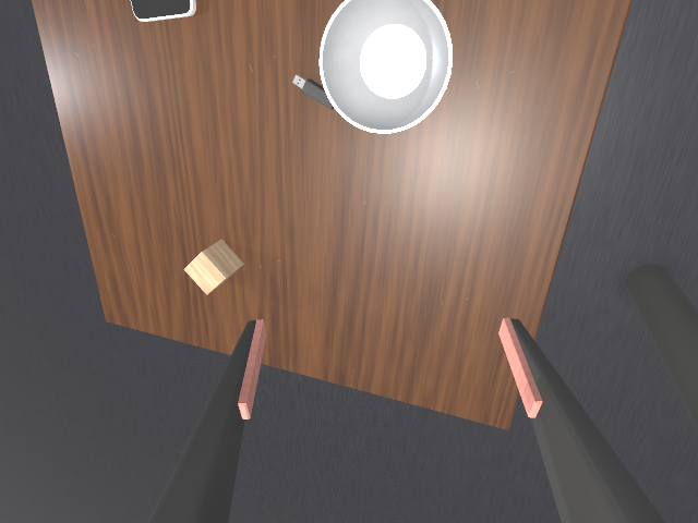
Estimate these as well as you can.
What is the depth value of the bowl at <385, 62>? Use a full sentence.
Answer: The bowl at <385, 62> is at a depth of 38.6 centimeters.
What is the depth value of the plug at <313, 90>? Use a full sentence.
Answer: The plug at <313, 90> is at a depth of 40.8 centimeters.
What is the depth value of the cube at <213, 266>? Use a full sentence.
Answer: The cube at <213, 266> is at a depth of 49.7 centimeters.
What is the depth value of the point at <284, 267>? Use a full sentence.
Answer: The point at <284, 267> is at a depth of 51.6 centimeters.
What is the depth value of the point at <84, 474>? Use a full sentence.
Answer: The point at <84, 474> is at a depth of 223.1 centimeters.
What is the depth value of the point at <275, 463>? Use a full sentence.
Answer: The point at <275, 463> is at a depth of 170.1 centimeters.
